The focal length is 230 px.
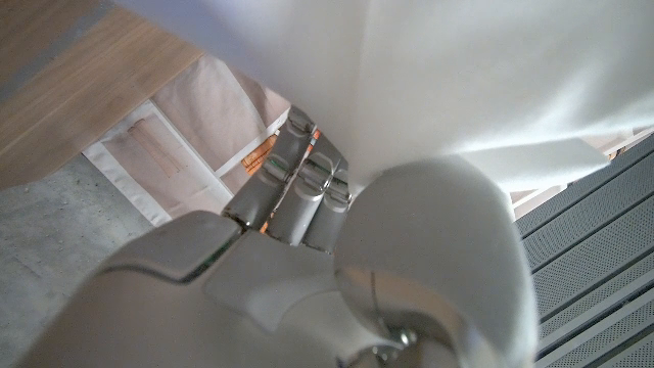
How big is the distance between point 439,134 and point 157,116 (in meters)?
0.641

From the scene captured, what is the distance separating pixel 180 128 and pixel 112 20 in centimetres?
28.7

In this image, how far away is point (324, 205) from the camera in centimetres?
11.1

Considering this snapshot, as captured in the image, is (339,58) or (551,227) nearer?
(339,58)

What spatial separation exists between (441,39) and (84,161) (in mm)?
869

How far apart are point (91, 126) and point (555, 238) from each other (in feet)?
6.272

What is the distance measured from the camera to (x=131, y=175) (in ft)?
1.786

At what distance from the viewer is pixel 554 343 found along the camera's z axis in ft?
3.205

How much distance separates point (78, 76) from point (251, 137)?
0.985 feet

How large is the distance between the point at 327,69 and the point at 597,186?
193.3cm

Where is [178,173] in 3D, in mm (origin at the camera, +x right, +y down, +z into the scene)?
(-384, -44, 570)

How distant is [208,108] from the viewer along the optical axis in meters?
0.535

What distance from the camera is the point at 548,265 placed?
1.180m

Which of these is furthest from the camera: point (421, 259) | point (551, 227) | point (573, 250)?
point (551, 227)

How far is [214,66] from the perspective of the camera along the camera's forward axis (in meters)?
0.510

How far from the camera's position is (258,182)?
9.9cm

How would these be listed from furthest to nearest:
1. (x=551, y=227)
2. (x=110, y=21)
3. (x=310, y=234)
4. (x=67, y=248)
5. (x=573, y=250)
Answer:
(x=551, y=227), (x=573, y=250), (x=67, y=248), (x=110, y=21), (x=310, y=234)

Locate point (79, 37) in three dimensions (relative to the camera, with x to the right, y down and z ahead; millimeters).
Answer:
(-290, -165, 262)

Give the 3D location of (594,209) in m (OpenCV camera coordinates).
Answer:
(1.424, 0.085, 1.229)

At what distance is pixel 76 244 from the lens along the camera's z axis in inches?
19.08

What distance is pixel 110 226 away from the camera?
0.571m

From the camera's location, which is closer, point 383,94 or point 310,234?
point 383,94

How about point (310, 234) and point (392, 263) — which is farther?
point (310, 234)
